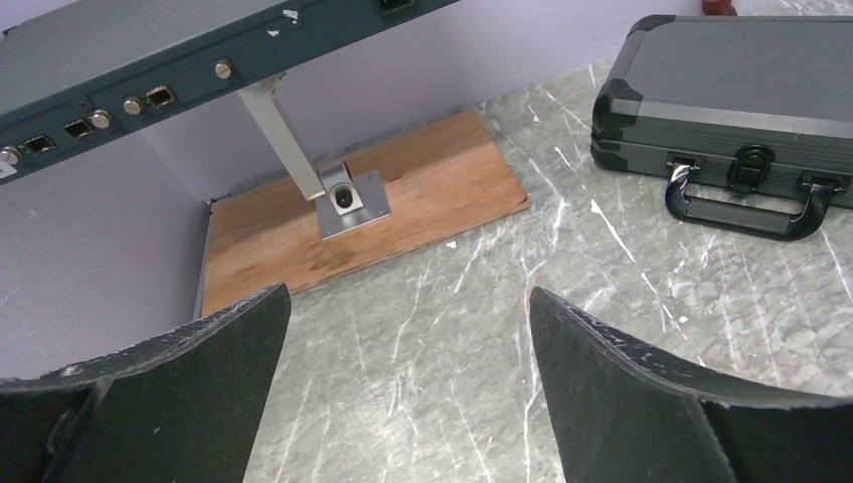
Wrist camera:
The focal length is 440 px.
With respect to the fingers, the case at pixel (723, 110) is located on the right.
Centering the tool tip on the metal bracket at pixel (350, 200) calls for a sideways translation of 9.4 centimetres to the left.
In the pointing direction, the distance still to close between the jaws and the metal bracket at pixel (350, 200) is 31.6 centimetres.
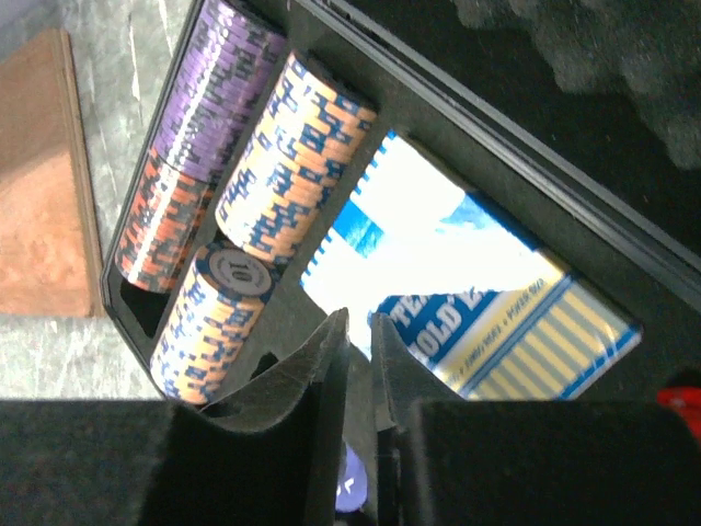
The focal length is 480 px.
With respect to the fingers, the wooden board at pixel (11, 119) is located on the left.
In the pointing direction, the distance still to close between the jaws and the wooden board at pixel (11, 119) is 27.0 centimetres.
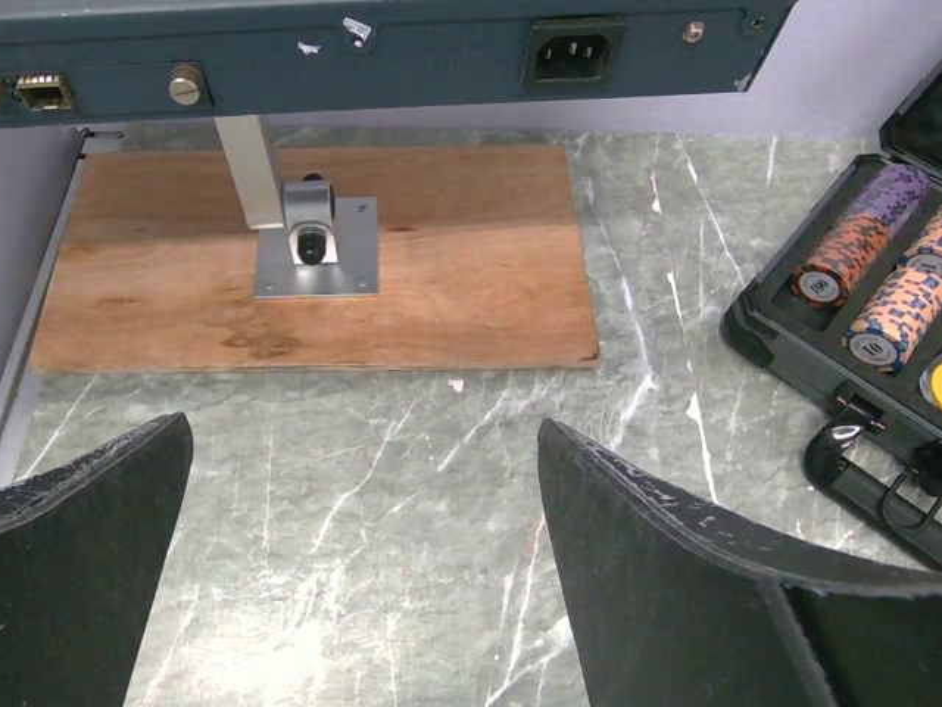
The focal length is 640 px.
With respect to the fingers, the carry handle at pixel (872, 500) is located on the right.
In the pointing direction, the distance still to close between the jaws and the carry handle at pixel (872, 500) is 11.4 centimetres.
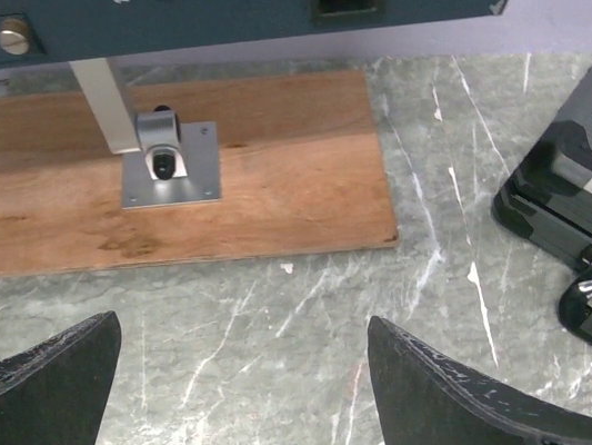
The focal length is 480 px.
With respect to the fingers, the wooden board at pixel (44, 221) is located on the left.
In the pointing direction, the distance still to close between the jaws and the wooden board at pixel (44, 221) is 25.6 centimetres.
